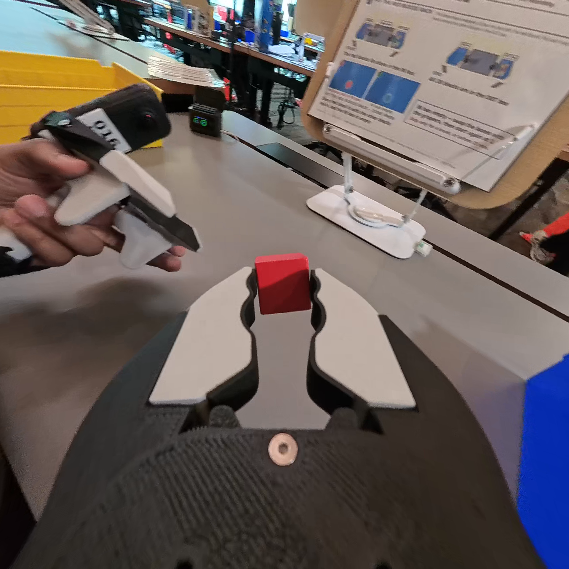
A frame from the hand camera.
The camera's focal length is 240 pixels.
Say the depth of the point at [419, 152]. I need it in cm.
32.2 cm
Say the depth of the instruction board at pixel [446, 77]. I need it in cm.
29.8 cm
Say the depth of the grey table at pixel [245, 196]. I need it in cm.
46.0 cm
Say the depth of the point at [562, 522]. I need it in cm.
16.4 cm
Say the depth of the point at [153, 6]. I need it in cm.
483.8 cm
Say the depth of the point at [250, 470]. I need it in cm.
4.7 cm
